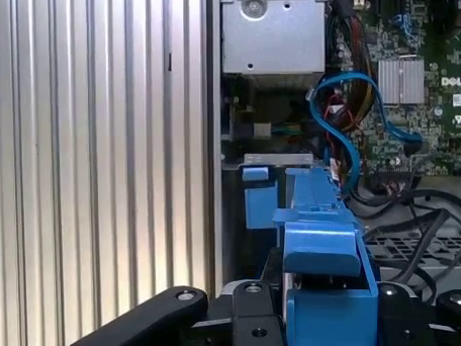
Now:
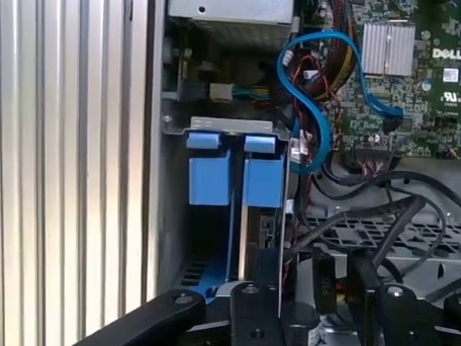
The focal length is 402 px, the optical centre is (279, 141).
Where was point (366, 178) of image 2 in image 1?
[391, 198]
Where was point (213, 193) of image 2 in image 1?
[265, 218]
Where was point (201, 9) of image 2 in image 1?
[250, 66]
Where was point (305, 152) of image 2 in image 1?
[337, 178]
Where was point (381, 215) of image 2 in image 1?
[408, 231]
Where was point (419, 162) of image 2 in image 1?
[437, 180]
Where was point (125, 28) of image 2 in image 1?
[166, 79]
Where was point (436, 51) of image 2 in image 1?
[444, 79]
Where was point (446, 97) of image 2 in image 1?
[457, 120]
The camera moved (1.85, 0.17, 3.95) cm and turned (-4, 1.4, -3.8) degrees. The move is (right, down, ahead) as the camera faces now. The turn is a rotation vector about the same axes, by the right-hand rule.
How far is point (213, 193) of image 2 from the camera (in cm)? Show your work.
In image 1: (265, 218)
Lens distortion: small
Corrected for the turn = (265, 218) rotated by (4, -1.4, 3.8) degrees = (251, 188)
Disparity in x = 251 - 213 = 38 px
Pixels from centre = 251 - 279 = -28 px
Depth = (focal length * move right - pixels from centre * move ahead) / disparity = (402 * 1.85 - (-28) * 3.95) / 38 = (743.7 - (-110.6)) / 38 = 854.3 / 38 = 22.5 cm
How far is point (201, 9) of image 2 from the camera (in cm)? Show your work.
In image 1: (250, 66)
Lens distortion: small
Corrected for the turn = (250, 66) rotated by (4, -1.4, 3.8) degrees = (246, 34)
Disparity in x = 246 - 201 = 45 px
Pixels from centre = 246 - 279 = -33 px
Depth = (focal length * move right - pixels from centre * move ahead) / disparity = (402 * 1.85 - (-33) * 3.95) / 45 = (743.7 - (-130.35)) / 45 = 874.05 / 45 = 19.4 cm
